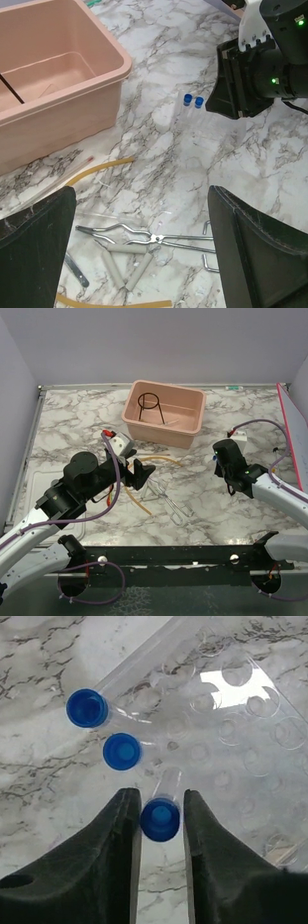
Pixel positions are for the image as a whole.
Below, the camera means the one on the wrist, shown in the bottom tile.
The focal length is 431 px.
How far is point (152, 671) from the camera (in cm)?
23.3
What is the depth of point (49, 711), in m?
0.235
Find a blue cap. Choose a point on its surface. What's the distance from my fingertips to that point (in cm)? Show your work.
Where the fingertips would meet: pixel (161, 800), depth ≈ 14.9 cm
Blue cap: pixel (161, 818), depth ≈ 13.3 cm
Forward = object depth - fingertip depth = 13.3 - 14.9 = -1.6 cm
Right of the fingertips ≈ 0.0 cm
Down from the fingertips ≈ 0.4 cm
Total distance = sqrt(forward^2 + right^2 + down^2) = sqrt((-1.6)^2 + 0.0^2 + 0.4^2) = 1.6 cm
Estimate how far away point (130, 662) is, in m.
0.233
